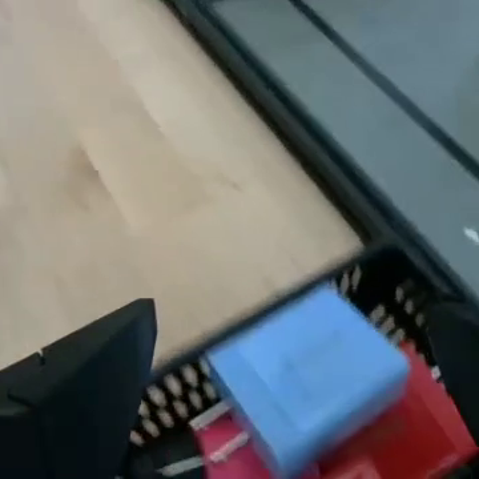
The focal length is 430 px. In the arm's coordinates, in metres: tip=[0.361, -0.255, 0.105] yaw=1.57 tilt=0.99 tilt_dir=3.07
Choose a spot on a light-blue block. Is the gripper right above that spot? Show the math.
Light-blue block: pixel (308, 366)
Where the gripper would land: (269, 369)
Offset right in the picture ≈ 0.013 m
Offset up in the picture ≈ 0.001 m
Picture right, in the arm's axes = (cos(yaw), sin(yaw)) = (cos(1.57), sin(1.57)) = (0.001, 1.000)
Picture up, in the arm's axes = (-sin(yaw), cos(yaw)) = (-1.000, 0.001)
Move = offset right · picture right + offset up · picture up = 0.013 · (0.001, 1.000) + 0.001 · (-1.000, 0.001) = (-0.001, 0.013) m
Goal = tip + move = (0.361, -0.255) + (-0.001, 0.013) = (0.360, -0.242) m
Length of the move = √((-0.001)² + 0.013²) = 0.013 m
Lined up (within 0.02 m)? 0.013 < 0.02, so yes
